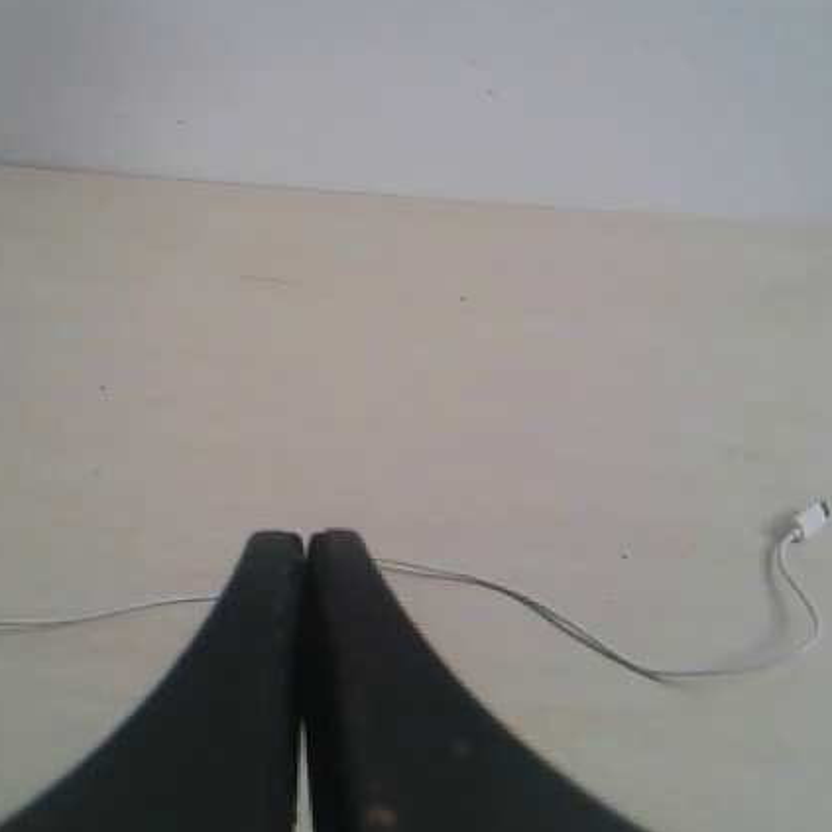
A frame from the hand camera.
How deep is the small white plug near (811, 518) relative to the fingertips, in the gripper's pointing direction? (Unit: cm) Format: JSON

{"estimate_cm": 27.4}

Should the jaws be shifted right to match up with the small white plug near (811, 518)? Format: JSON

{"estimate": true}

